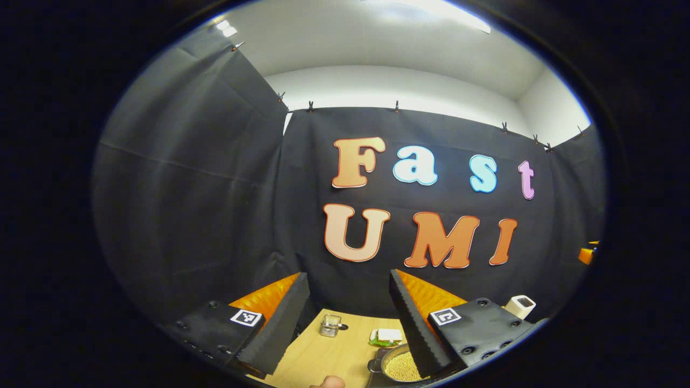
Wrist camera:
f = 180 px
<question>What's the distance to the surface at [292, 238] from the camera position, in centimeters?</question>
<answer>Somewhere near 85 cm.</answer>
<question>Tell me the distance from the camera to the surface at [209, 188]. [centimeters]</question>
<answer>About 45 cm from the camera.</answer>
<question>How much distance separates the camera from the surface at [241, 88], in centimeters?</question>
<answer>Depth: 50 cm.</answer>
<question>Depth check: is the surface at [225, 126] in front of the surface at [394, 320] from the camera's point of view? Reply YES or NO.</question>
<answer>YES</answer>
